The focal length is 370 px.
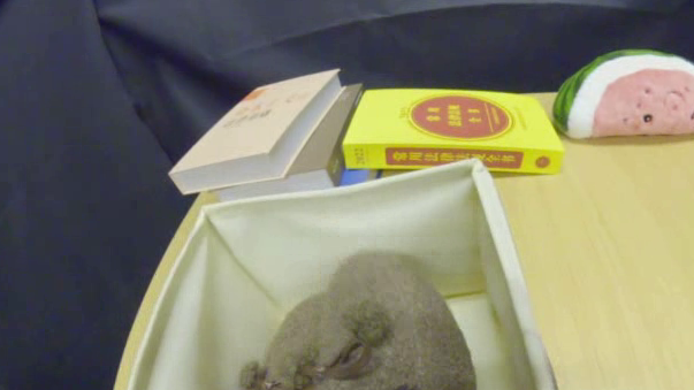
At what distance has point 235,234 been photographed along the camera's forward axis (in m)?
0.257

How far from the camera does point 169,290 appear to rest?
20.9 centimetres

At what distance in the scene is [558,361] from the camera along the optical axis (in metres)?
0.219

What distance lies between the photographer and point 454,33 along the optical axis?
26.00 inches

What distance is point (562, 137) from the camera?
0.474 meters

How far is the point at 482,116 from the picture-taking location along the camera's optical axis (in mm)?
459

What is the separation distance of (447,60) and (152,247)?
81.8cm

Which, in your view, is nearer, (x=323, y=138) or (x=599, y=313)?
(x=599, y=313)

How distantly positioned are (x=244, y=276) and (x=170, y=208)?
721 mm

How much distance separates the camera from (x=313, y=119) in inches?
19.50

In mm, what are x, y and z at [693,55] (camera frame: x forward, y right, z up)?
(521, 740, 442)

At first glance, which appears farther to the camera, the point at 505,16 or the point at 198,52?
the point at 198,52

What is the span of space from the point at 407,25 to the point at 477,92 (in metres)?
0.269

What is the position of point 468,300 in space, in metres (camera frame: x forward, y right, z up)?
(0.279, 0.097, -0.099)

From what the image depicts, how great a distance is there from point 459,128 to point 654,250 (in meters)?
0.279

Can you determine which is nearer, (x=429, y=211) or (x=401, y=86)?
(x=429, y=211)

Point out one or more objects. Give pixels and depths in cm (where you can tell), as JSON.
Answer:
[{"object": "open storage box", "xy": [174, 384], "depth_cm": 18.2}, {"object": "grey shoe", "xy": [375, 350]}]

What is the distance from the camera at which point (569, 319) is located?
0.808 feet
